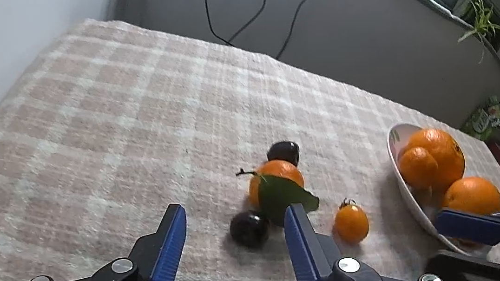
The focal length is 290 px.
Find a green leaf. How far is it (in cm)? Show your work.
Position in the image: (278, 192)
Edges: (259, 199), (319, 201)
Size in the image = √((319 − 259)² + (201 − 199)²) = 60 px
Actual size ≈ 3.8 cm
Depth = focal length × actual size / size in the image = 290 × 3.8 / 60 = 18.4 cm
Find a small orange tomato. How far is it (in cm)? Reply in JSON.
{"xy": [351, 222], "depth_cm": 18.6}
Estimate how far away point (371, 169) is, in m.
0.27
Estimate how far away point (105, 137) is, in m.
0.19
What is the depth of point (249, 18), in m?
0.57
